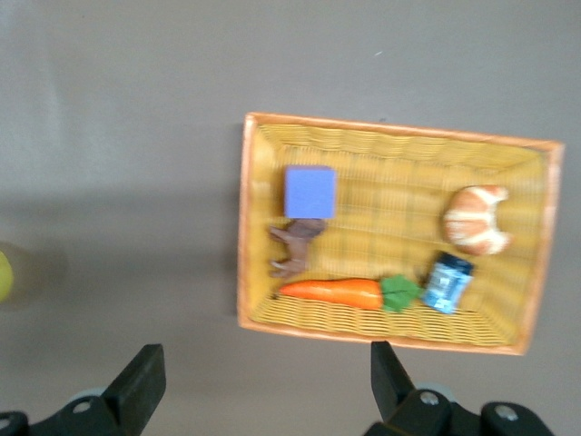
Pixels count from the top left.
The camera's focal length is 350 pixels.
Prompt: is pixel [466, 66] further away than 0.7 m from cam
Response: no

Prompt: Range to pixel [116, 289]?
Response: 0.532 m

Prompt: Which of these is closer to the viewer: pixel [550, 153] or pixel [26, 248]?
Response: pixel [550, 153]

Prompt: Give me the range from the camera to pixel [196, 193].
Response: 0.509 m

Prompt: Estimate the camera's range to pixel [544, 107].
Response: 0.483 m

